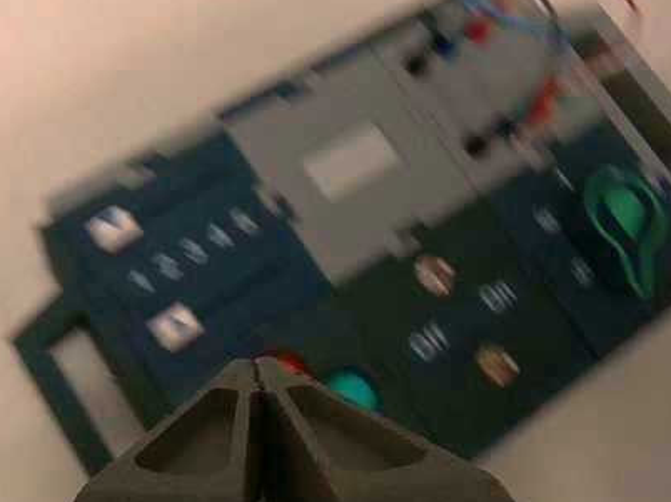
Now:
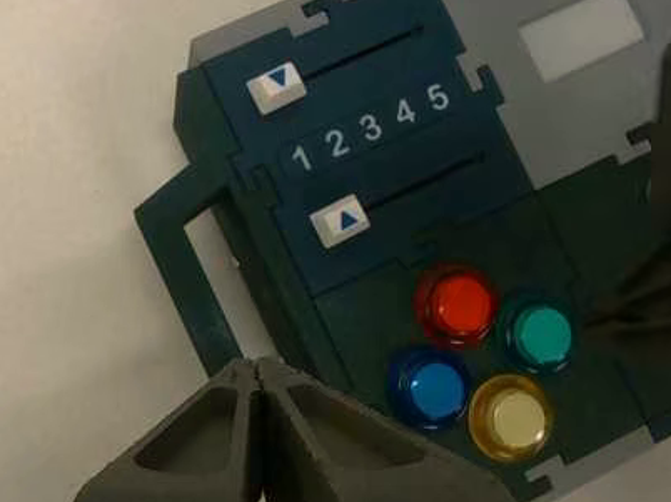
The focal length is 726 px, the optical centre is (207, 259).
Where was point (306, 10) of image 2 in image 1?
[135, 168]
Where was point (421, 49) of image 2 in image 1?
[229, 188]
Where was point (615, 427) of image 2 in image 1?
hidden
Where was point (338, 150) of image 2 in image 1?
[171, 273]
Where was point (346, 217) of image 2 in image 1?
[178, 324]
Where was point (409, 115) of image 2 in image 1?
[226, 239]
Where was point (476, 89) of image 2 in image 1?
[274, 212]
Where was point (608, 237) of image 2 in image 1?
[394, 315]
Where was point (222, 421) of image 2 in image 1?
on the gripper
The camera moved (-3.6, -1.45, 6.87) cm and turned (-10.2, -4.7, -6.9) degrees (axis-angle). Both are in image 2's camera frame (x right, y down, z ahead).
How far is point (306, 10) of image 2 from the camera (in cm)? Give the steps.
In image 1: (135, 168)
Lens distortion: small
Without the rotation = (135, 168) rotated by (10.2, 4.7, 6.9) degrees = (213, 28)
Shift in x = 213 - 306 = -93 px
Pixels from centre = 213 - 207 = 6 px
Depth = (focal length * move right - pixels from centre * move ahead) / shift = (726 * (-3.6) - 6 * 6.87) / (-93) = (-2613.6 - 41.22) / (-93) = -2654.82 / (-93) = 28.5 cm
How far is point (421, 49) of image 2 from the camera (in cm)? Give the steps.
In image 1: (229, 188)
Lens distortion: small
Without the rotation = (229, 188) rotated by (10.2, 4.7, 6.9) degrees = (307, 60)
Shift in x = 307 - 421 = -114 px
Pixels from centre = 307 - 207 = 100 px
Depth = (focal length * move right - pixels from centre * move ahead) / shift = (726 * (-3.6) - 100 * 6.87) / (-114) = (-2613.6 - 687) / (-114) = -3300.6 / (-114) = 29.0 cm
